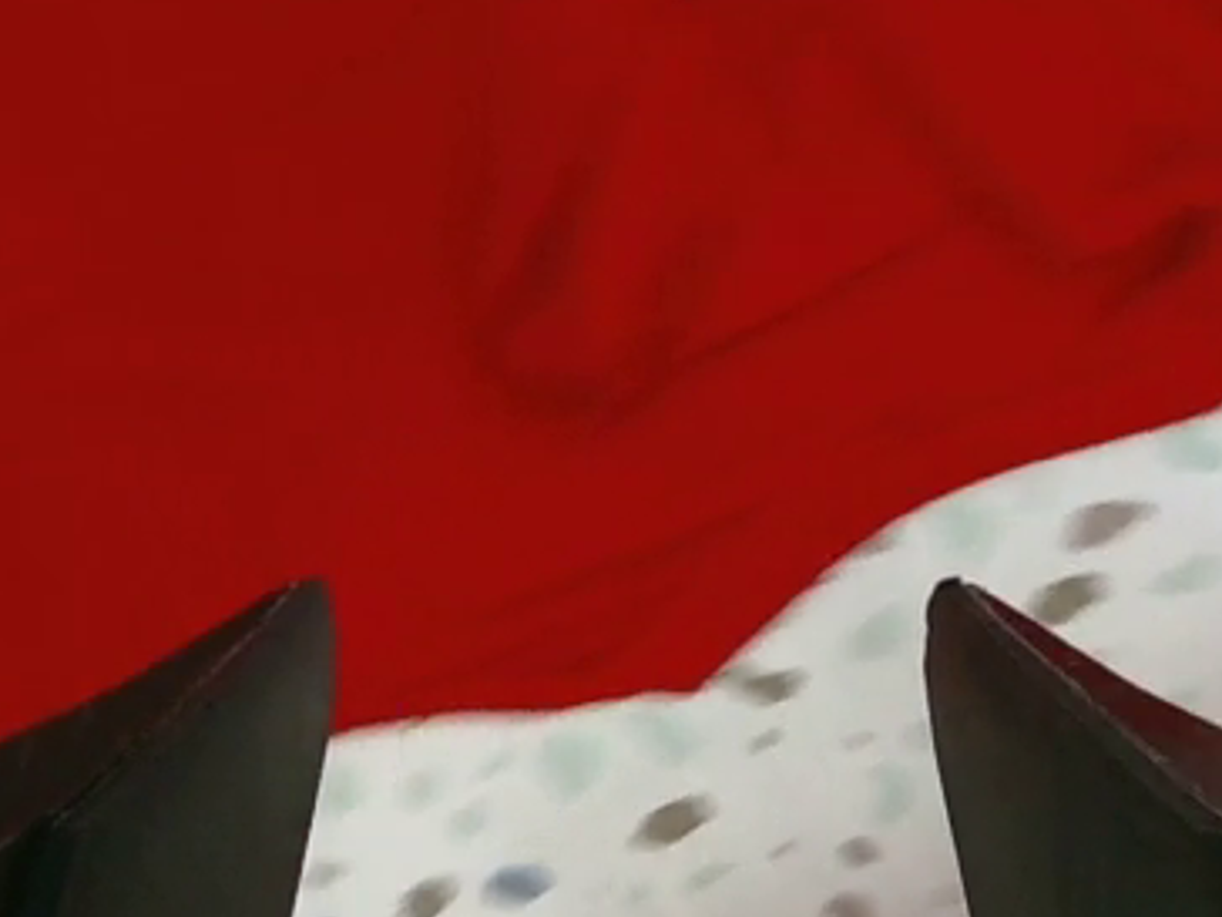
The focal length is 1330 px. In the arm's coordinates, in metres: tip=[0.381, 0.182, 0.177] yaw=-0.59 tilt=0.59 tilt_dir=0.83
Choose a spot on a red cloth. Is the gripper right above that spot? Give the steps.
Red cloth: pixel (495, 129)
Spot straight below the gripper: (561, 327)
Gap right in the image ≈ -0.013 m
Gap up in the image ≈ 0.045 m
Image right, in the arm's axes = (cos(yaw), sin(yaw)) = (cos(-0.59), sin(-0.59)) = (0.831, -0.556)
Image up, in the arm's axes = (-sin(yaw), cos(yaw)) = (0.556, 0.831)
Move = gap right × image right + gap up × image up = -0.013 × (0.831, -0.556) + 0.045 × (0.556, 0.831) = (0.014, 0.045) m
Target = tip + move = (0.381, 0.182) + (0.014, 0.045) = (0.395, 0.227) m
Distance to move = √(0.014² + 0.045²) = 0.047 m
Lined up (within 0.02 m)? 0.047 ≥ 0.02, so no
